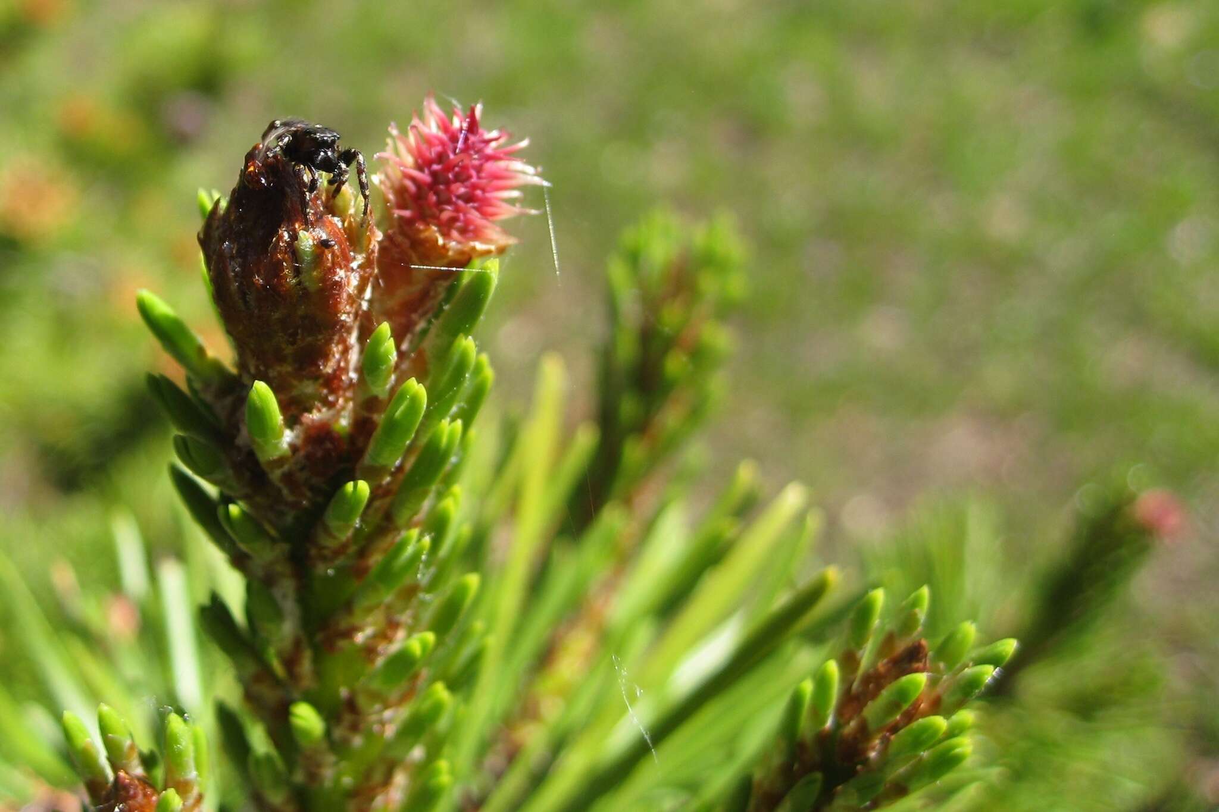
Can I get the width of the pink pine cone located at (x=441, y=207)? approx. 7 mm
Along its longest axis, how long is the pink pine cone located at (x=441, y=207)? approx. 11 mm
